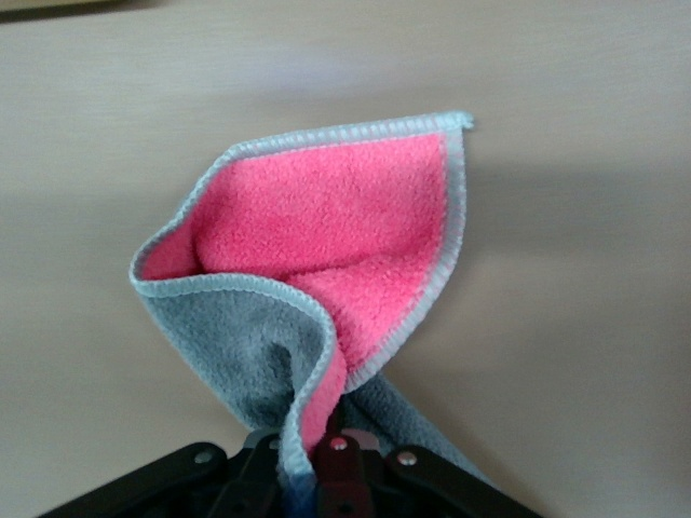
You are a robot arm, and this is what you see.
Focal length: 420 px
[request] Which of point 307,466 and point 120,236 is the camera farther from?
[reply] Point 120,236
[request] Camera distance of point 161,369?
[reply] Approx. 16.4cm
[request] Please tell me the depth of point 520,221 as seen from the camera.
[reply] Approx. 14.3cm
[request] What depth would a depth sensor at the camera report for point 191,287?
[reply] Approx. 14.0cm
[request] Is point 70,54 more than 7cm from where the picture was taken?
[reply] Yes
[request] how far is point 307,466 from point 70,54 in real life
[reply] Approx. 14.5cm
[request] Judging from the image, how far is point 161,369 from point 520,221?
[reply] Approx. 14.6cm
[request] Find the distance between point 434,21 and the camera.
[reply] Approx. 12.7cm
